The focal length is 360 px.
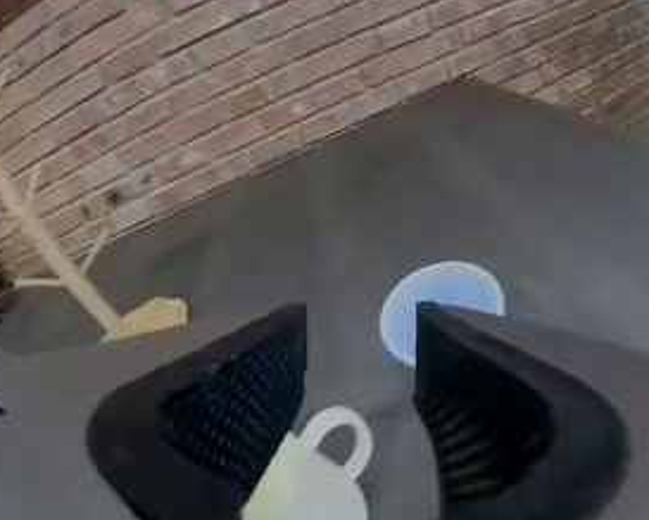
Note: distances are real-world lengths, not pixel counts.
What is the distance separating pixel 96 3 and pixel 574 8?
1108 millimetres

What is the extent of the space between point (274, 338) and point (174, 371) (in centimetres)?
3.1

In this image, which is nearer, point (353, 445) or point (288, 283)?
point (353, 445)

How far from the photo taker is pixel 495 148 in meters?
0.450

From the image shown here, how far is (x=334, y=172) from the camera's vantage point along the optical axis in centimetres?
61.4

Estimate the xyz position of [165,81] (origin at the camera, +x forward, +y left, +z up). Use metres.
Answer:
(0.640, 0.334, 0.338)

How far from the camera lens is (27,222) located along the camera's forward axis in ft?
1.100

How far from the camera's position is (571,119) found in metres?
0.410

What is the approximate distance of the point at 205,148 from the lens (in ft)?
2.398

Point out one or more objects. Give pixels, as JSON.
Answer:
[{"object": "blue cup", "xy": [400, 316]}, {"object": "cream mug", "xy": [298, 514]}]

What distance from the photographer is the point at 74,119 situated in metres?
0.664

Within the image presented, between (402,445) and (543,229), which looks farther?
(543,229)

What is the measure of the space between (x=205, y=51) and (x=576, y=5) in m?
0.898

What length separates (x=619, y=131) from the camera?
1.132 feet

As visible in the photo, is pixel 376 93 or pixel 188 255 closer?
pixel 188 255

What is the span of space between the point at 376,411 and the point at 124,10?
772 mm

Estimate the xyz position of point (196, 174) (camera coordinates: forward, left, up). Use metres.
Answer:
(0.763, 0.284, 0.175)

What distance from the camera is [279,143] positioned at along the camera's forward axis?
74.2cm
